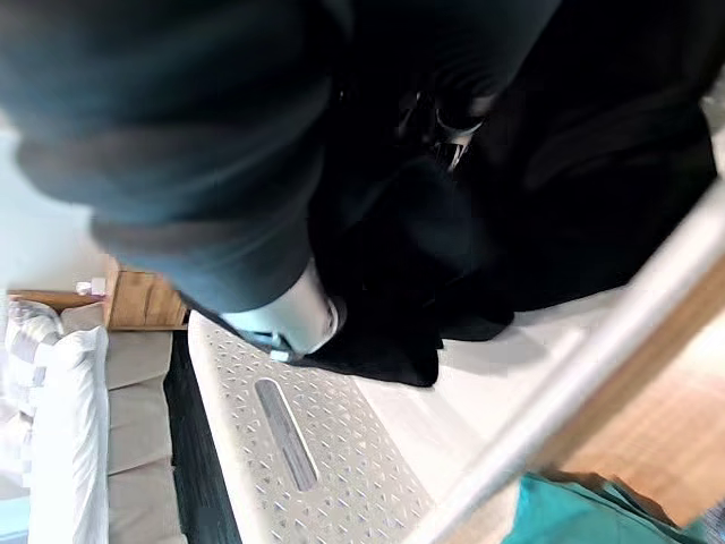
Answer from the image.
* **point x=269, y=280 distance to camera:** 3.4 in
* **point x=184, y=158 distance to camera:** 2.2 in
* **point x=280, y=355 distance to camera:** 5.1 in
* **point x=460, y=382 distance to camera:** 11.3 in
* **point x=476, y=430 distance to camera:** 11.1 in
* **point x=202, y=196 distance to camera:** 2.5 in
